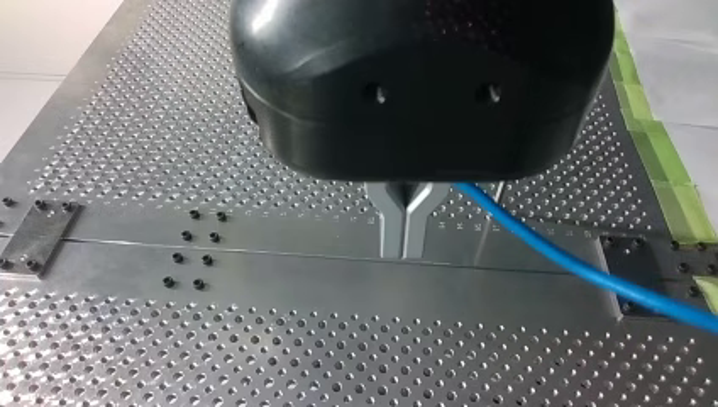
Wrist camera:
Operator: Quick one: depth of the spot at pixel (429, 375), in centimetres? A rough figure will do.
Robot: 46 centimetres
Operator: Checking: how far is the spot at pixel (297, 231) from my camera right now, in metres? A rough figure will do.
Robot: 0.56 metres
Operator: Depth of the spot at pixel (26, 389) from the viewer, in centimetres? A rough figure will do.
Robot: 44 centimetres
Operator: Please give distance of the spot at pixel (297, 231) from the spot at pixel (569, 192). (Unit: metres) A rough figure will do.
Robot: 0.32 metres
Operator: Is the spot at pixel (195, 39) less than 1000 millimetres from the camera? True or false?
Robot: true
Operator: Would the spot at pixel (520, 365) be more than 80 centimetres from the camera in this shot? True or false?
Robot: false
